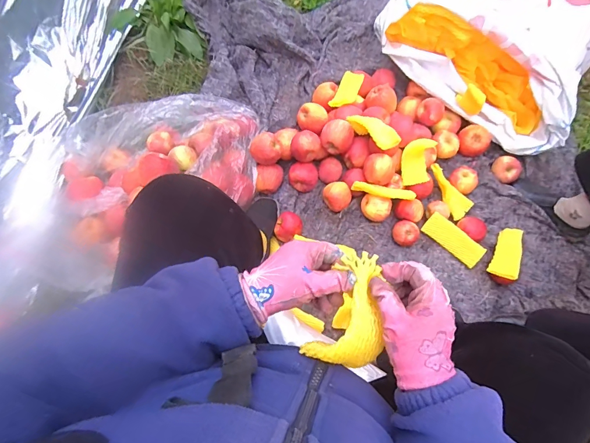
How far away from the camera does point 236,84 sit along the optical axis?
3.455ft

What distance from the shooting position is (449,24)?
854 millimetres

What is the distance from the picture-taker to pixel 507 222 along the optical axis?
0.899 m

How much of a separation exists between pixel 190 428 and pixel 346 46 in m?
1.156

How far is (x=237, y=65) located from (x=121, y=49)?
0.363 metres

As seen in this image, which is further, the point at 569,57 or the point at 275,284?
the point at 569,57

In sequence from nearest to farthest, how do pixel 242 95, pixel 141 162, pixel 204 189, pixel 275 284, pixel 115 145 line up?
1. pixel 275 284
2. pixel 204 189
3. pixel 141 162
4. pixel 115 145
5. pixel 242 95

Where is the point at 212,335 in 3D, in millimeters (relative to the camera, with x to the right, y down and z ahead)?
(-72, 101, 317)

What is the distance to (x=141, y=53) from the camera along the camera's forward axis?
111.5 centimetres

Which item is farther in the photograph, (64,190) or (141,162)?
(64,190)

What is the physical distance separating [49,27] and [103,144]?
53.5 centimetres

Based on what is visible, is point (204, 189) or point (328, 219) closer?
point (204, 189)

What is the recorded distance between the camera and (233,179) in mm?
887

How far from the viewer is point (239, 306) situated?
33.0 centimetres

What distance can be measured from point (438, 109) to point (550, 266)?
1.649 feet

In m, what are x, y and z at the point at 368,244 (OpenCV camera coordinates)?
(0.193, 0.060, 0.910)

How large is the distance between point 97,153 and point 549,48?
3.745ft

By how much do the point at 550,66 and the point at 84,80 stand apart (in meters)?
1.304

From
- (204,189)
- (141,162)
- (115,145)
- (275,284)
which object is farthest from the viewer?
(115,145)

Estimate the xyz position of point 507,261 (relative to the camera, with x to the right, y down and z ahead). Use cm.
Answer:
(50.9, 9.6, 81.6)

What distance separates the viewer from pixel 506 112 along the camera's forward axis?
947mm

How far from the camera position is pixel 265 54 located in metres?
1.055

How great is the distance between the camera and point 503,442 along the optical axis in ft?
0.884
